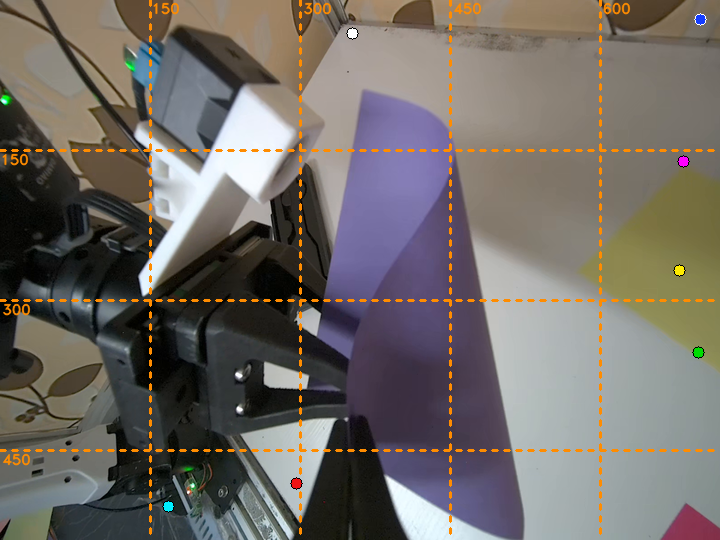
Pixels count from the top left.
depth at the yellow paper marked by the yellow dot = 0.305 m
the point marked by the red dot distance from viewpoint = 0.412 m
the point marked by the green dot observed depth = 0.285 m
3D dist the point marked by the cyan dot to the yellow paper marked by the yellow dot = 0.730 m
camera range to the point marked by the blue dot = 0.347 m
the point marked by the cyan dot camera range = 0.477 m
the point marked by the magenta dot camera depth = 0.328 m
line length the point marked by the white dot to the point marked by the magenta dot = 0.594 m
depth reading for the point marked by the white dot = 0.635 m
